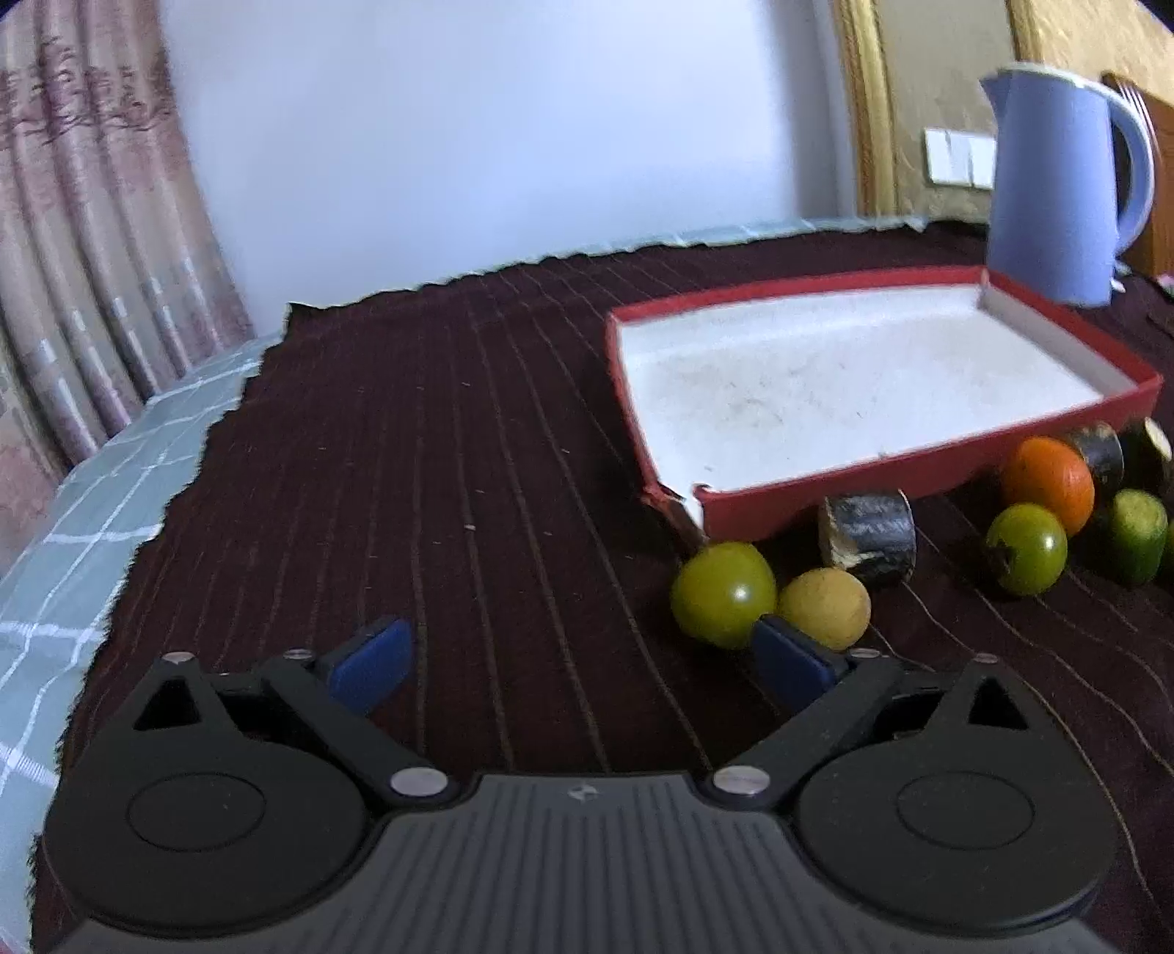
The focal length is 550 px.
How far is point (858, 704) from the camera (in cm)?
7.4
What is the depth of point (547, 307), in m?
0.471
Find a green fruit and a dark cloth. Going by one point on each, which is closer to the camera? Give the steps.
Green fruit: at (723, 588), depth ~ 16.0 cm
Dark cloth: at (430, 459), depth ~ 29.9 cm
Comparison: 16.0 < 29.9
Closer: green fruit
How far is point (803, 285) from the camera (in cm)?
33.2
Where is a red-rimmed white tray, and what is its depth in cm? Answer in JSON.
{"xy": [764, 398], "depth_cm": 28.6}
